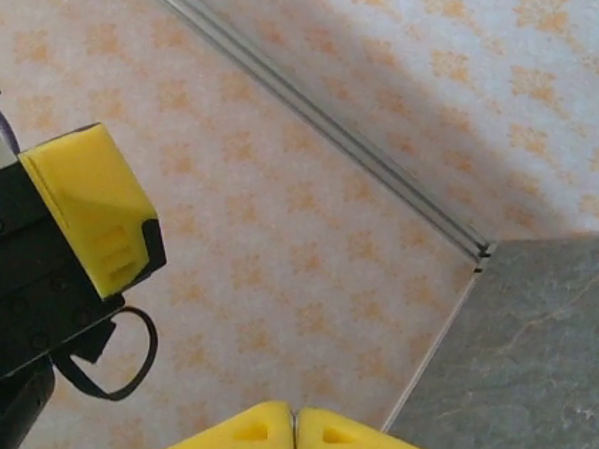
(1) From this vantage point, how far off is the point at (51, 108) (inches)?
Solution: 30.0in
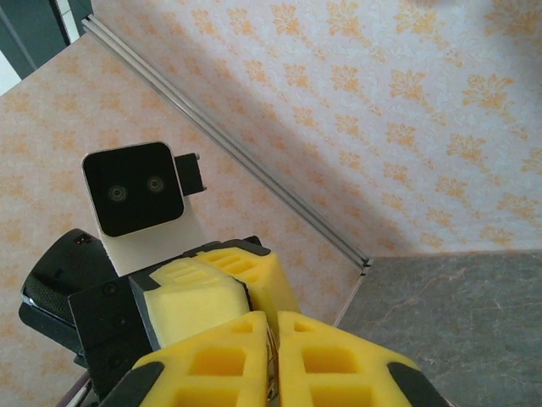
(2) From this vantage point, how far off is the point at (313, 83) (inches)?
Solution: 21.3in
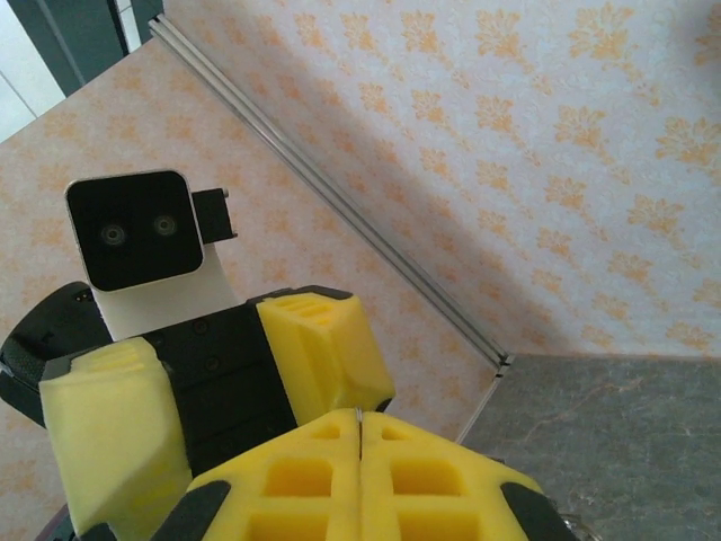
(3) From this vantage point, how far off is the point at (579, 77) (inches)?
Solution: 15.6in
